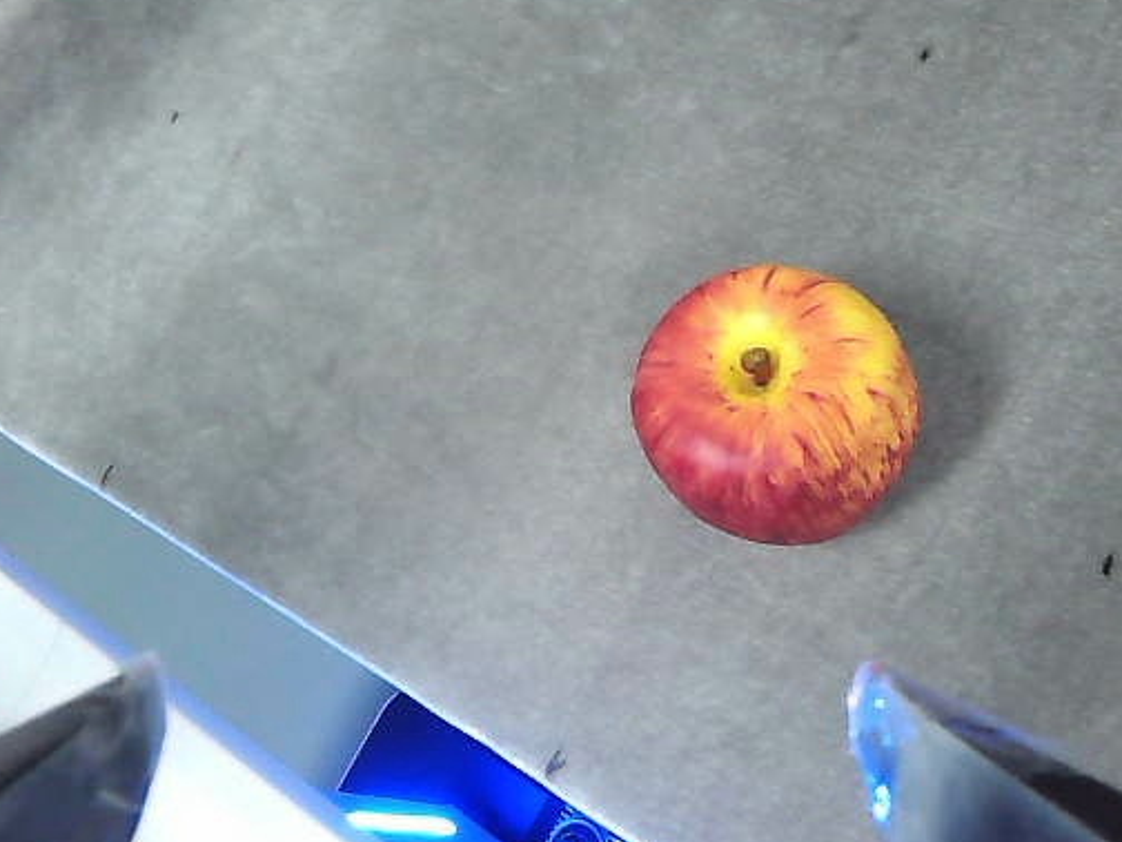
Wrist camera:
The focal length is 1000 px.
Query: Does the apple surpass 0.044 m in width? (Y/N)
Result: Y
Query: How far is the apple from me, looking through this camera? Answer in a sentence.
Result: Judging by eye, the apple is 0.245 m from the camera.
